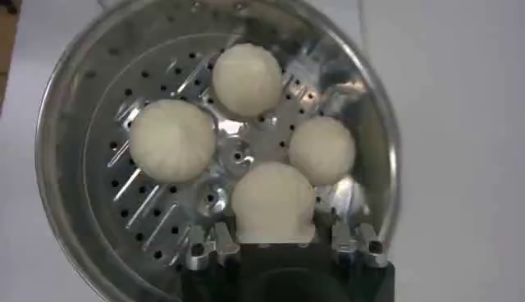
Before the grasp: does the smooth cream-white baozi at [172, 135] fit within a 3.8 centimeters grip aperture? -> No.
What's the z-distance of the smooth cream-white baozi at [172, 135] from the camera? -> About 22.2 centimeters.
